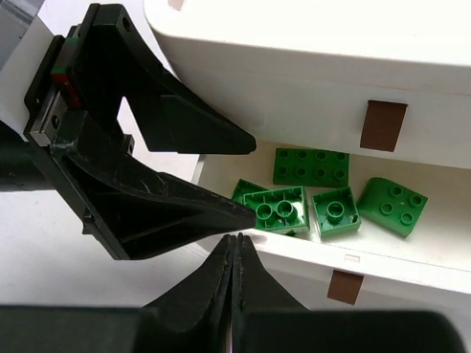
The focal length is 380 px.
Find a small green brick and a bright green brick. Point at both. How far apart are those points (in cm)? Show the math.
Small green brick: at (388, 204), depth ≈ 29.0 cm
Bright green brick: at (336, 211), depth ≈ 30.0 cm
Gap across the image ≈ 3.9 cm
Depth gap = 30.0 - 29.0 = 1.0 cm
Total distance = √(gap across the image² + depth gap²) = √(3.9² + 1.0²) = 4.0 cm
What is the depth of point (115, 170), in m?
0.170
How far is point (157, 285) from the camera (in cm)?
40.4
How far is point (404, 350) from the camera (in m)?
0.032
